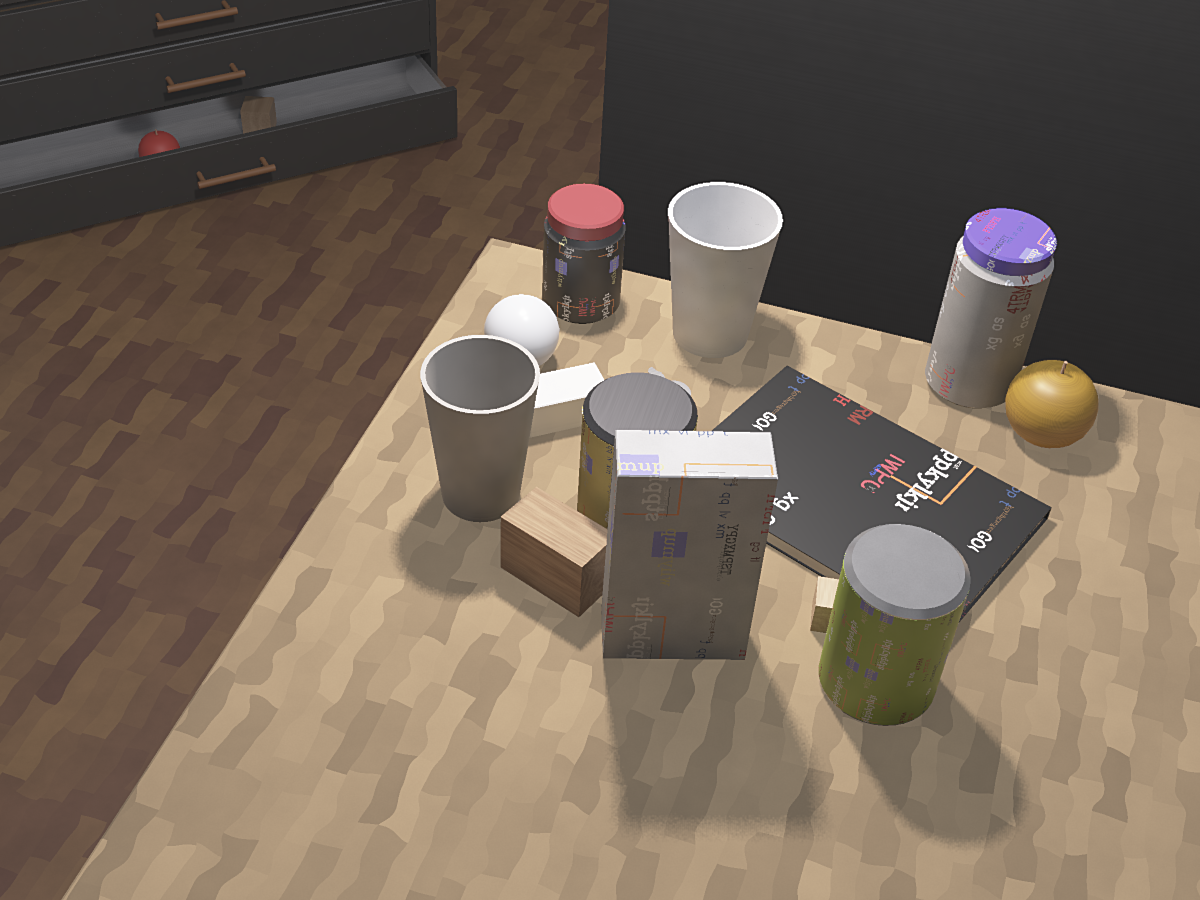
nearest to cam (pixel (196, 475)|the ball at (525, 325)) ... the ball at (525, 325)
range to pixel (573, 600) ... 39.4in
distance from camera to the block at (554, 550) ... 38.7in
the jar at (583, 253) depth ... 46.0in
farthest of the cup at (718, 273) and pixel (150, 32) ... pixel (150, 32)
